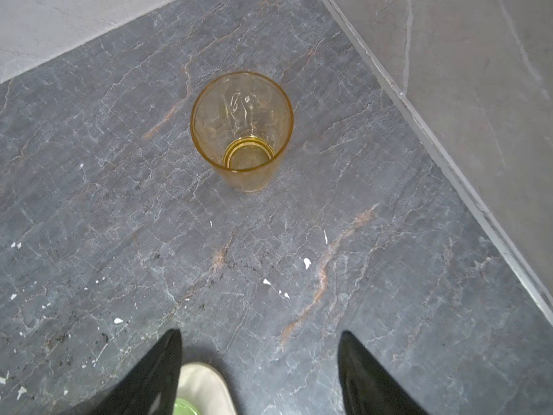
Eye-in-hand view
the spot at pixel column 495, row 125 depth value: 275 mm
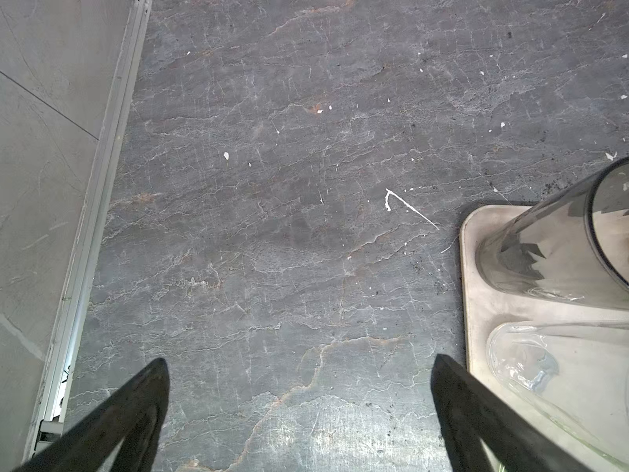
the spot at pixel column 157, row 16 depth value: 380 mm
